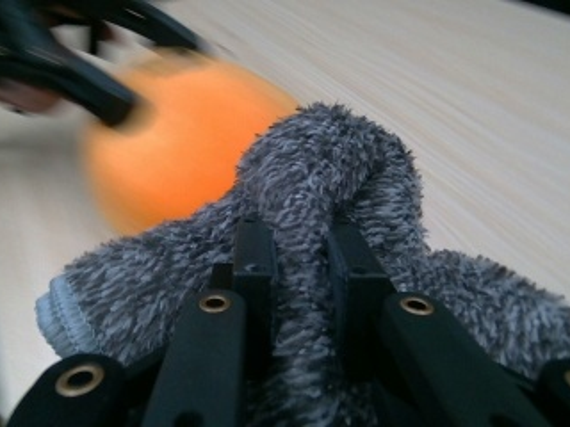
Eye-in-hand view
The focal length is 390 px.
> From where this photo was taken, how far away is point x=205, y=330 (centimeters)?
6.1 cm
> From where this photo was taken, how far away is point x=214, y=34 (centimeters)?
44.1 cm
> From where this photo was taken, how far away is point x=350, y=96 (centimeters)?
35.2 cm
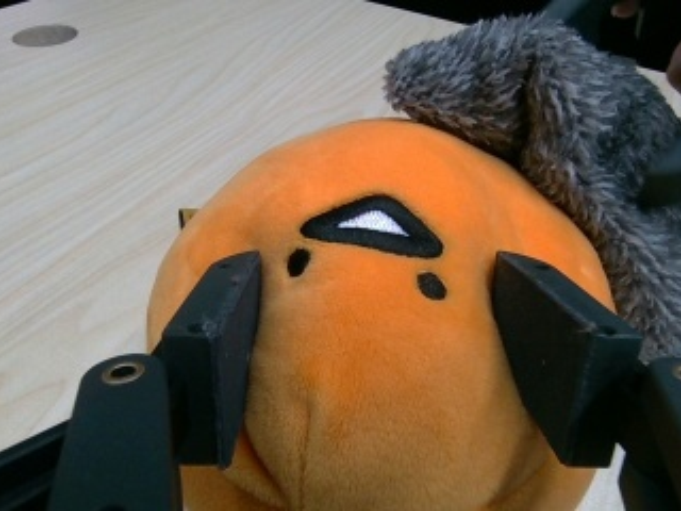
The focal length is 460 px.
> From where this photo was taken, how far away is point x=586, y=318 (centimeters)?
6.6 cm
> From where this photo was taken, how far away is point x=50, y=377 (centimeters)?
17.1 cm
> From where this photo was taken, how far away is point x=254, y=64 (centimeters)?
36.3 cm
